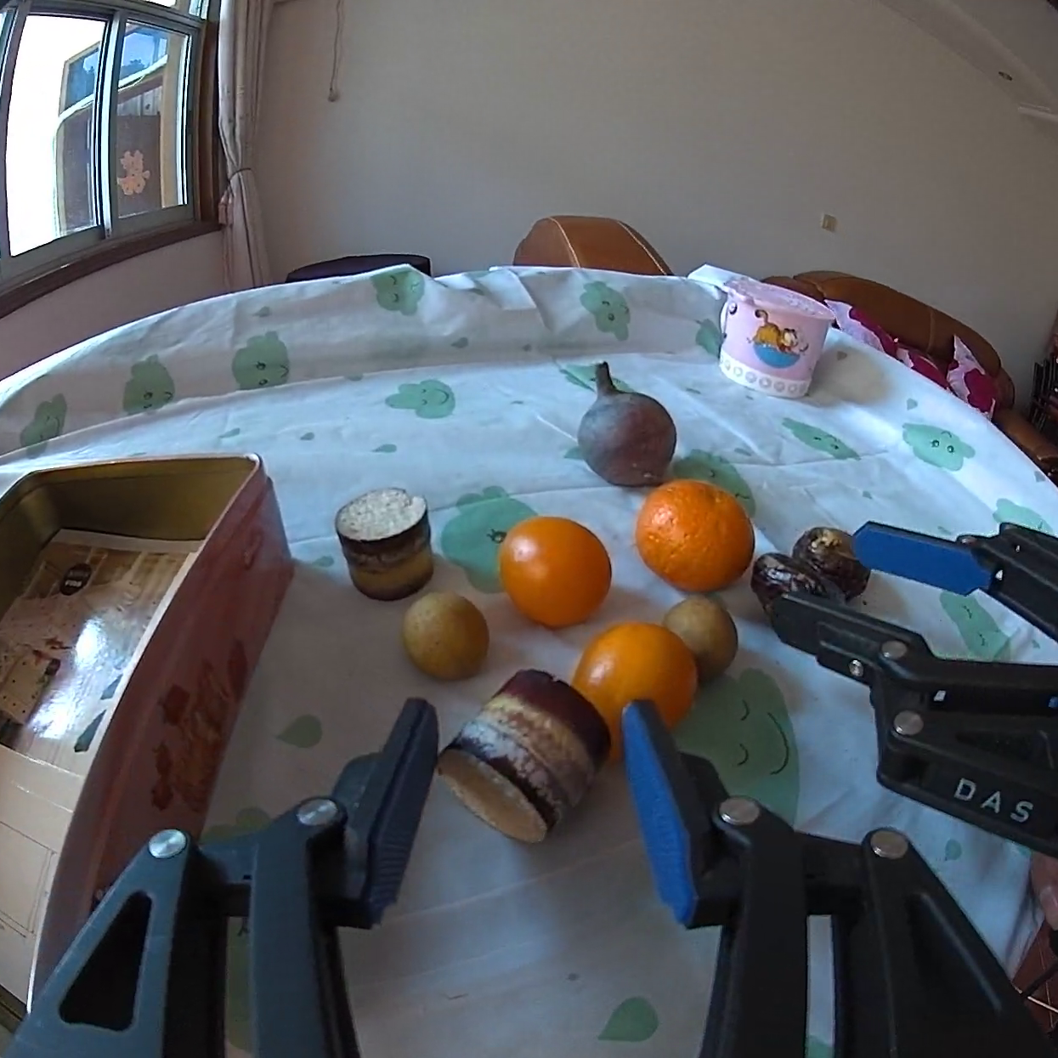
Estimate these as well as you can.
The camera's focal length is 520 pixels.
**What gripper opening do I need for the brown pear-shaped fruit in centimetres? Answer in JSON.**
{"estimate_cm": 4.6}

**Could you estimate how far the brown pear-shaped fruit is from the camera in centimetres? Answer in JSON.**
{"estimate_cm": 22.4}

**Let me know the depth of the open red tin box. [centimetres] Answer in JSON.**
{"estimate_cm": 12.1}

